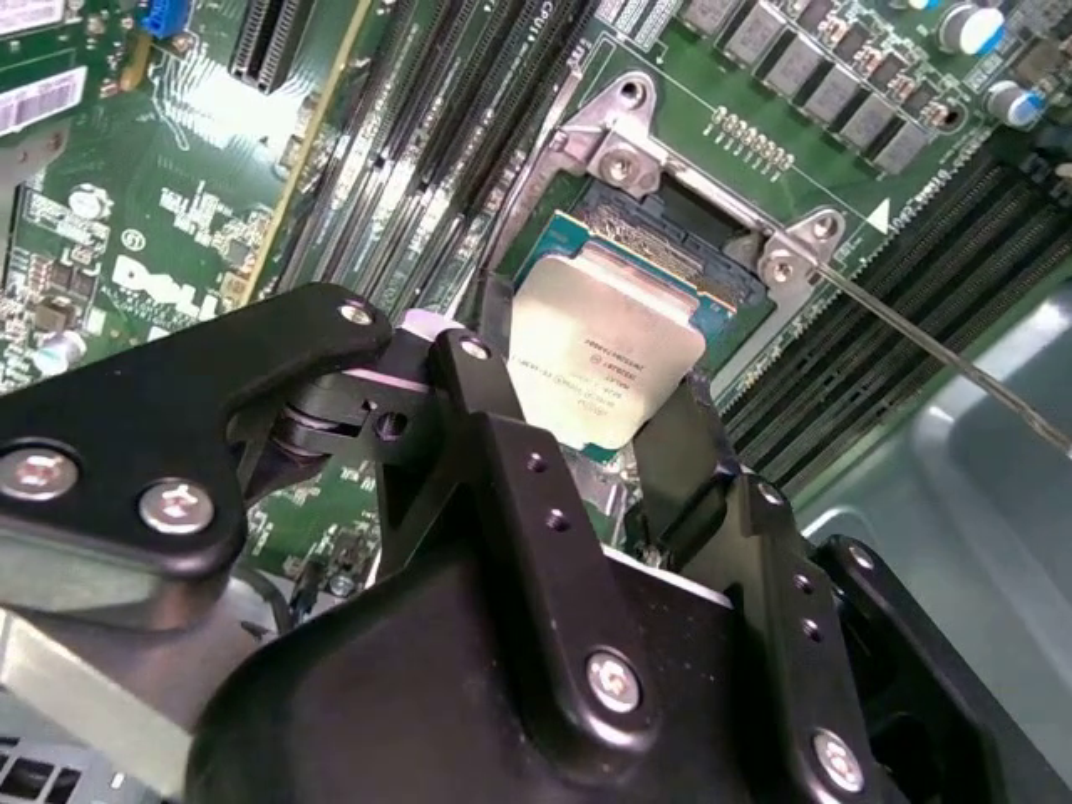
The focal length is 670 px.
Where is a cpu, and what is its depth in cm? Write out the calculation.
Position in the image: (607, 345)
Edge pixels: (514, 294), (672, 389)
Apparent size = √((672 - 514)² + (389 - 294)²) = 184 px
Actual size ≈ 4.2 cm
Distance = focal length · actual size / apparent size = 670 · 4.2 / 184 = 15.3 cm
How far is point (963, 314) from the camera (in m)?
0.166
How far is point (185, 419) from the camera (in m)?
0.070
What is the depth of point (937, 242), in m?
0.156
